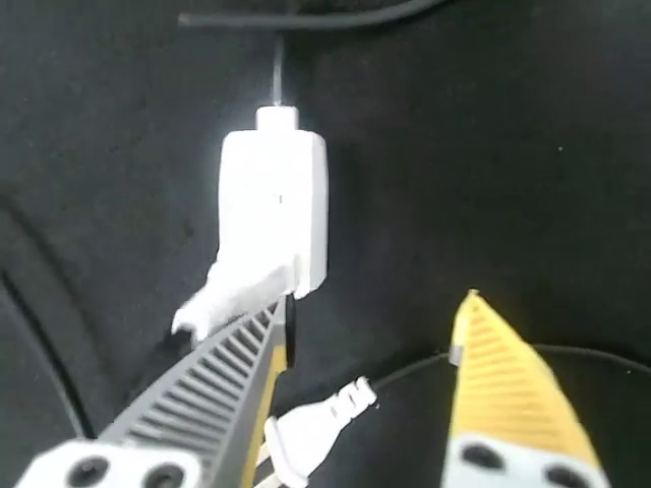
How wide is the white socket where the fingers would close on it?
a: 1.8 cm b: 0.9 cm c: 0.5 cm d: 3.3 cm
d
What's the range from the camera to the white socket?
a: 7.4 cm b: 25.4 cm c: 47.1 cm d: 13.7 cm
d
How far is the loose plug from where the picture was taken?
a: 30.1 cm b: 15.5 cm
b
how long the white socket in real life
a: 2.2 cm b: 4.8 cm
b
